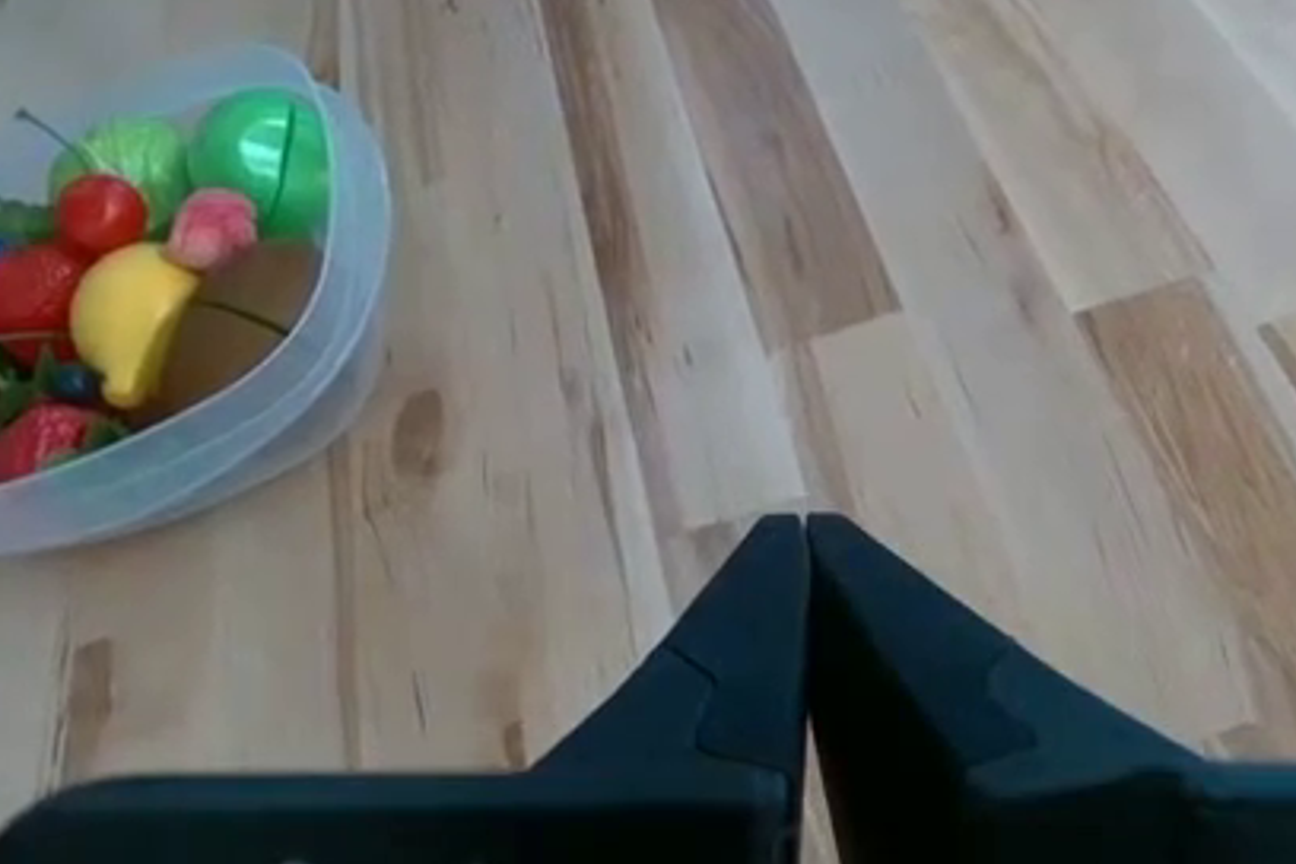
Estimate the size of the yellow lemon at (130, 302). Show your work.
Physical size ≈ 4.1 cm
Edges: (101, 372), (154, 246)
Size in the image = √((154 - 101)² + (372 - 246)²) = 137 px
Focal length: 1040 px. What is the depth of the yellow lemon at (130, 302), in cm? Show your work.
Depth = focal length × physical size / size in the image = 1040 × 4.1 / 137 = 31.1 cm
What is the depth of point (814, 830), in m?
0.241
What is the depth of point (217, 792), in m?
0.035
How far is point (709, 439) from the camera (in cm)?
30.2
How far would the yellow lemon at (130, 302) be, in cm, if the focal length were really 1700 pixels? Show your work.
Depth = focal length × physical size / size in the image = 1700 × 4.1 / 137 = 50.9 cm
